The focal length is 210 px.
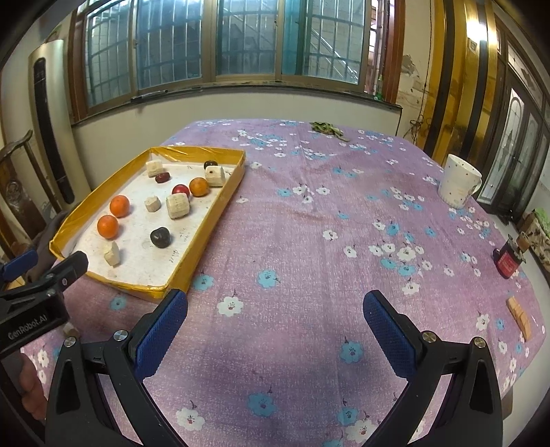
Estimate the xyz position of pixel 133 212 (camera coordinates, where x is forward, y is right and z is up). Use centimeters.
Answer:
(28.6, -22.5, 2.8)

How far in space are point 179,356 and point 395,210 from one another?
375 millimetres

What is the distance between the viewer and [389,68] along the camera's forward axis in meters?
0.975

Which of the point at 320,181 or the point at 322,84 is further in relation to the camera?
the point at 322,84

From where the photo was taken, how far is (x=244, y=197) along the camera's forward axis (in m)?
0.333

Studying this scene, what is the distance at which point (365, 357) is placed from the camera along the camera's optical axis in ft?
0.505

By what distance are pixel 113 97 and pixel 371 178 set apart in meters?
2.027

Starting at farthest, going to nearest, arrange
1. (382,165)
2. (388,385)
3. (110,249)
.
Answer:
(382,165) > (110,249) > (388,385)

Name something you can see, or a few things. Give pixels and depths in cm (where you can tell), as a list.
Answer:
- small red can [507, 263]
- tan block [519, 316]
- yellow-rimmed tray [203, 237]: 22.7 cm
- white mug [459, 186]

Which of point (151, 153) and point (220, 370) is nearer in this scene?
point (220, 370)

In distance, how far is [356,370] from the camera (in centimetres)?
14.6

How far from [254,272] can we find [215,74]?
151.2 cm

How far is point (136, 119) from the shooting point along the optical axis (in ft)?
3.885

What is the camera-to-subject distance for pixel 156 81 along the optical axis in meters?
1.195

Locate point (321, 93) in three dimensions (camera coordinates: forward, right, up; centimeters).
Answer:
(115.6, 32.1, 89.4)

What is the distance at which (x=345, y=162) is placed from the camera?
1.499 ft

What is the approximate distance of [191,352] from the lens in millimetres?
153

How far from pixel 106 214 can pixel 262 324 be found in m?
0.312
